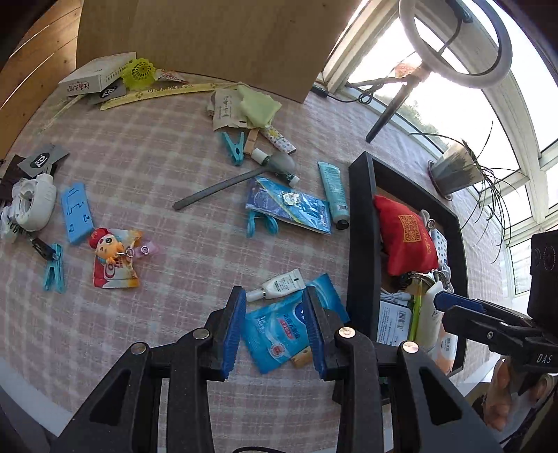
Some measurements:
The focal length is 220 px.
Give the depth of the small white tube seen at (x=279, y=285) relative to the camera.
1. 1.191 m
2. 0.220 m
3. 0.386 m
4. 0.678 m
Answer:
2.
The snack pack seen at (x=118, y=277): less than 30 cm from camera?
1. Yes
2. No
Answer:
1.
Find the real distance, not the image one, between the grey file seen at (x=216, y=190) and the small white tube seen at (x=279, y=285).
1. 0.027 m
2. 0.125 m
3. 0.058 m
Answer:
2.
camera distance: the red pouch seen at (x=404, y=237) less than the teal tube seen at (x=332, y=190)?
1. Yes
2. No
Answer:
1.
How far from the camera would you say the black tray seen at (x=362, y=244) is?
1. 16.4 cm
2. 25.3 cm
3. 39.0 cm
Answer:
2.
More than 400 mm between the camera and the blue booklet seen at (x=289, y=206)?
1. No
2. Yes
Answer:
1.
